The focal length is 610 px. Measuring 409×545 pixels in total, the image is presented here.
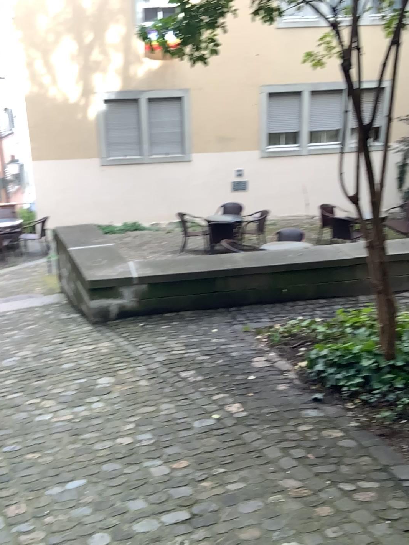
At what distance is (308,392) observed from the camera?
365cm

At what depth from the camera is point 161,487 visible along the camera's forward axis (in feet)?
8.83

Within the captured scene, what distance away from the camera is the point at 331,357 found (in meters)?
3.93

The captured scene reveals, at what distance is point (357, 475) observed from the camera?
2764mm

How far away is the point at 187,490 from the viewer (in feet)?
8.75

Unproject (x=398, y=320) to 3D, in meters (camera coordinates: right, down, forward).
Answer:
(1.35, 0.34, 4.38)

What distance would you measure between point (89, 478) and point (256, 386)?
52.2 inches

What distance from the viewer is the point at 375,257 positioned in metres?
3.84

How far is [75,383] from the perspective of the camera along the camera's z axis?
12.8ft

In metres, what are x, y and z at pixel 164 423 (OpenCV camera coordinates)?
(-0.21, 0.81, 3.31)

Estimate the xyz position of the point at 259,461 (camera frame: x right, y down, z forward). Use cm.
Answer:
(26, 88, 290)

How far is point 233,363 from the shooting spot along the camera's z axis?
4.16 metres

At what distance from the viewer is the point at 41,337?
4930 millimetres
